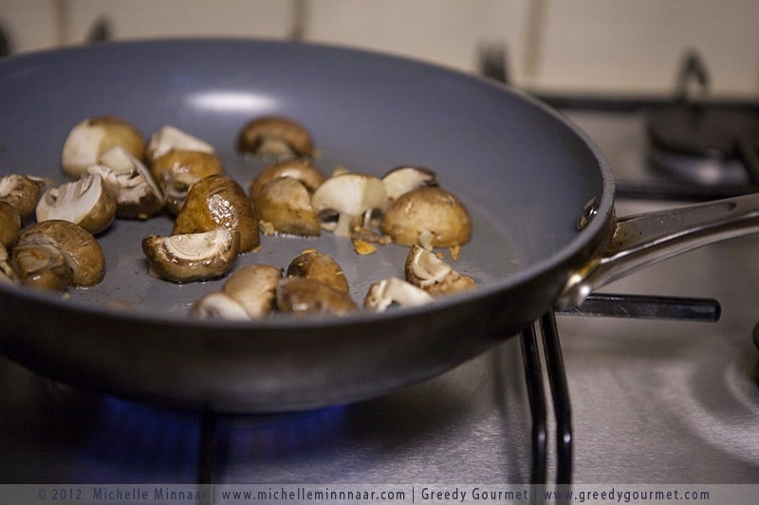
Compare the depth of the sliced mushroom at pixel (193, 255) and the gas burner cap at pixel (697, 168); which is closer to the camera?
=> The sliced mushroom.
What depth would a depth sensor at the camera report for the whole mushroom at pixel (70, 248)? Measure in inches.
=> 20.5 inches.
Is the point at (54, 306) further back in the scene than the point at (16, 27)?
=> No.
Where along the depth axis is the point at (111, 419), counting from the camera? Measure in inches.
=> 19.9 inches.
